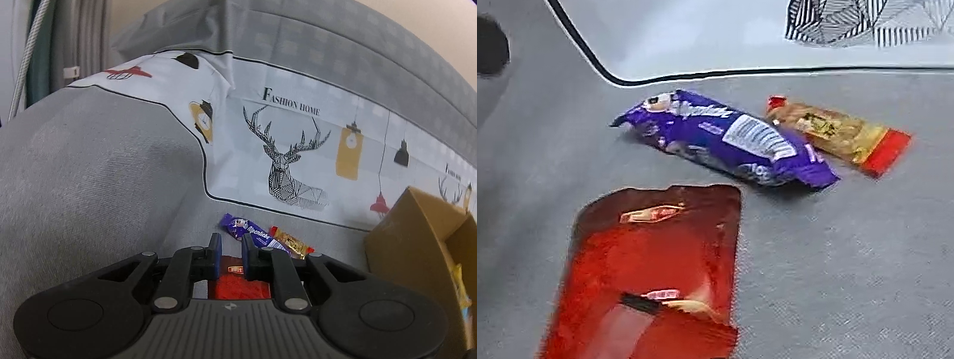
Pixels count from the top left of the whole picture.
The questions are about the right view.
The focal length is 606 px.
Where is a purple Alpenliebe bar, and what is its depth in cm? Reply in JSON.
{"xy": [733, 145], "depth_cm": 25.9}
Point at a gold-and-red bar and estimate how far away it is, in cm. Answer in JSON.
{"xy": [838, 137], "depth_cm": 26.4}
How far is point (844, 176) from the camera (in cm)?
26.0
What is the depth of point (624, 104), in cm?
33.6
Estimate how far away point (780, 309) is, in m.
0.216
